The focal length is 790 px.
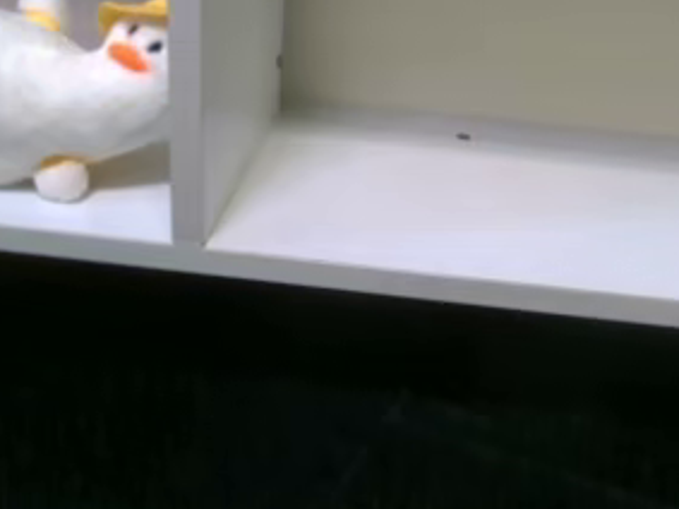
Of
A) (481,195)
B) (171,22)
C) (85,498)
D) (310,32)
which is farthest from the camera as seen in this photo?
(310,32)

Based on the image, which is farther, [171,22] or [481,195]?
[481,195]

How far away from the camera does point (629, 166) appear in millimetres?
432

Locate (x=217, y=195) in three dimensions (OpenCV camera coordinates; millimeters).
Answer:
(-49, -24, 320)

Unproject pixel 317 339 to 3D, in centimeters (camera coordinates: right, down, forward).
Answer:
(-1.0, 4.3, 39.6)

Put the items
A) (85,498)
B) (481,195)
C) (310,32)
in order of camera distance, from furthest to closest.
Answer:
(310,32) > (481,195) > (85,498)

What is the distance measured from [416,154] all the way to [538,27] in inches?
4.48

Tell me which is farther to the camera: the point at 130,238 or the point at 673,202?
the point at 673,202

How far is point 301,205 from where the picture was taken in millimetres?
354

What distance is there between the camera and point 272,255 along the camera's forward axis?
311 mm

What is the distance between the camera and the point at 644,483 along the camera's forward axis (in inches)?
12.71

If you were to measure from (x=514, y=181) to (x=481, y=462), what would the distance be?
0.485ft

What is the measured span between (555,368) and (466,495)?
9.7 cm

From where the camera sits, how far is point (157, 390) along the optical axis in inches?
14.14

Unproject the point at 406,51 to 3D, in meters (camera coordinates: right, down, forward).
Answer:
(0.041, -0.122, 0.470)

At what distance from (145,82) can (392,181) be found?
0.433 feet

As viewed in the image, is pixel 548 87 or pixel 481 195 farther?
pixel 548 87

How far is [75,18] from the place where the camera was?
36.8 centimetres

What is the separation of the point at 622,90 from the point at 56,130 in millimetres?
328

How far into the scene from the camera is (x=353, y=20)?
46.4cm

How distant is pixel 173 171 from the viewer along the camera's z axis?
29.5 centimetres

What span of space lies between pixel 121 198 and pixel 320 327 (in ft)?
0.41

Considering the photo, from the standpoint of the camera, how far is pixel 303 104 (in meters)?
0.48
